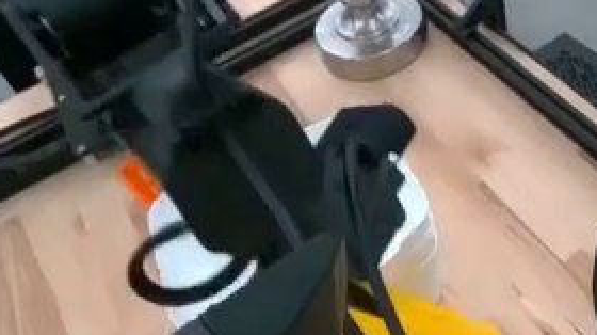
Q: Need depth of point <395, 169> from the camera. Use a full sentence.
A: Point <395, 169> sits 35.1 cm from the camera.
Q: Is it more than 70 cm from the camera to point <143, 80>? True or false?
A: false
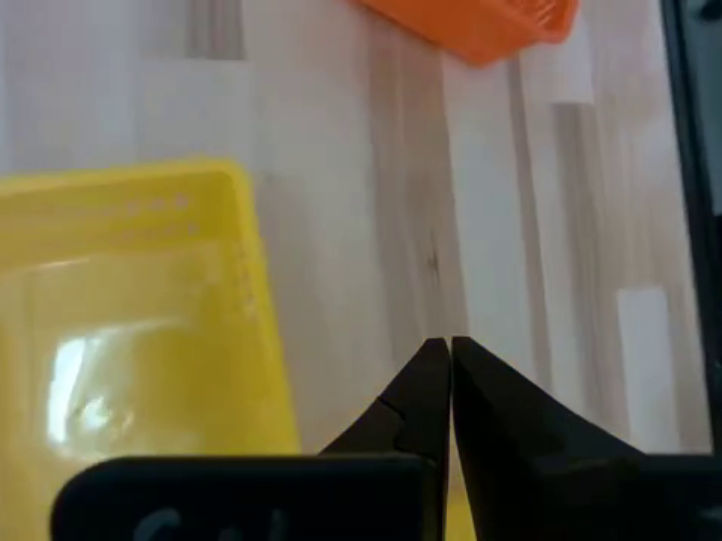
Q: Need depth of point <640, 215> from the camera. Use a full sentence.
A: Point <640, 215> sits 25.3 cm from the camera.
Q: Is it more than 40 cm from the camera to point <641, 263>? True or false?
A: false
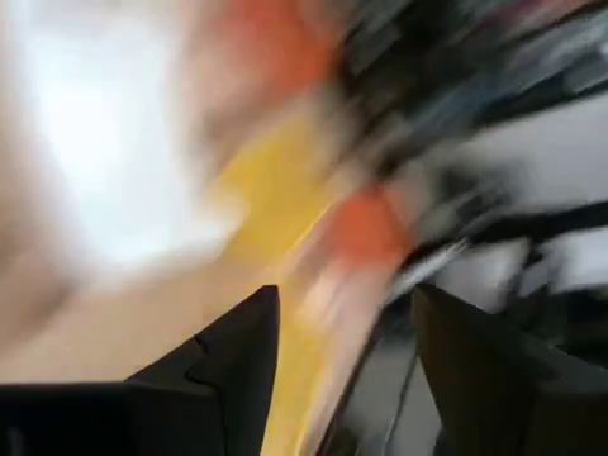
Q: Need depth of point <6, 91> from the camera. Use a full sentence.
A: Point <6, 91> sits 28.4 cm from the camera.
Q: Is it more than 10 cm from the camera to point <65, 80>? True or false?
A: true
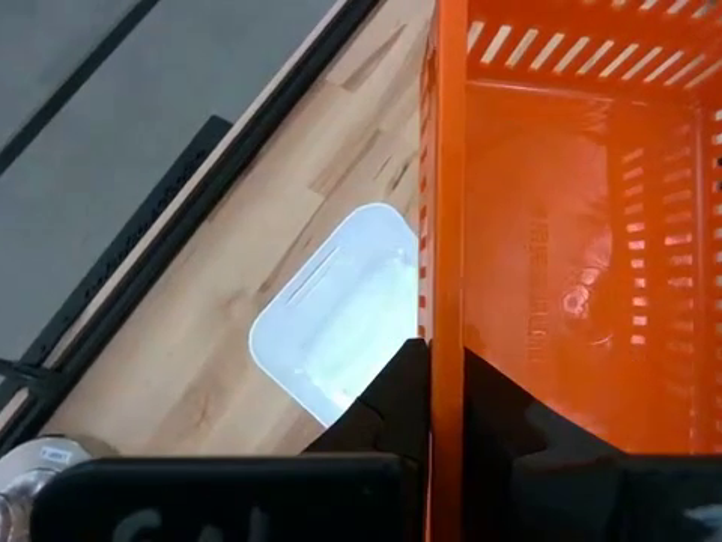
Q: Need depth of point <381, 217> from the camera. Use a full sentence.
A: Point <381, 217> sits 34.0 cm from the camera.
Q: Is it more than 70 cm from the camera to point <26, 182>? True or false?
A: true
